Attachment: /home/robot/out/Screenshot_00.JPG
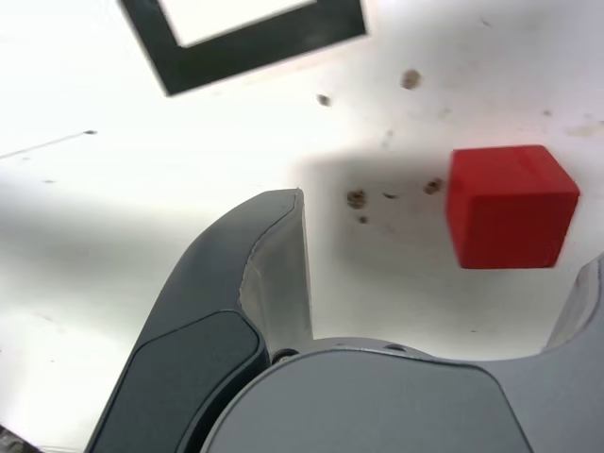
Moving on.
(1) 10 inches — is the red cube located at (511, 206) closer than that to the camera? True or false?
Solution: true
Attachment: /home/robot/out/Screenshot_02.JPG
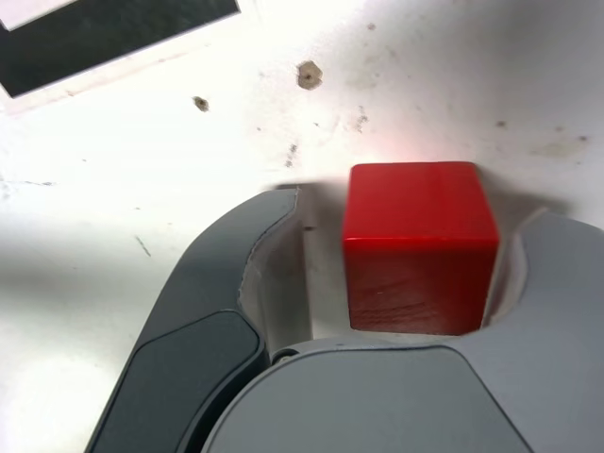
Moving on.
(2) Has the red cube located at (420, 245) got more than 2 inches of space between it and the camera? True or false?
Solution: true
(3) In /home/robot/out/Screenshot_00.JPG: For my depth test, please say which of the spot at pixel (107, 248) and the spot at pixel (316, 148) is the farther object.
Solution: Probably the spot at pixel (107, 248).
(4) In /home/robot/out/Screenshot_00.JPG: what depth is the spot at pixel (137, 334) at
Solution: Somewhere near 12.2 inches.
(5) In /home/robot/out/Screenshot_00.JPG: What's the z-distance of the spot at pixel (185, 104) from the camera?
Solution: 7.0 inches from the camera.
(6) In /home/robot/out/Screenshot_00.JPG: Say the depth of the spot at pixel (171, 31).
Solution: It's 6.3 inches away.
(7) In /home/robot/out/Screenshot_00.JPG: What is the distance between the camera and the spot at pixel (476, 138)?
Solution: 6.6 inches from the camera.
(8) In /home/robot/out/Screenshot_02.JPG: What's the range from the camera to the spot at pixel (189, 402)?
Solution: 2.4 inches or so.
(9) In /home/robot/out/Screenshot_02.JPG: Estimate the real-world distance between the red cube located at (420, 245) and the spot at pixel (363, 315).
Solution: 1.3 inches or so.
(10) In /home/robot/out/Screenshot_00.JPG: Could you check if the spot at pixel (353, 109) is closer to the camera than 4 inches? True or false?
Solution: false
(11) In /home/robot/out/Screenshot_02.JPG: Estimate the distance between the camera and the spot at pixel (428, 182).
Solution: Estimated at 4.4 inches.
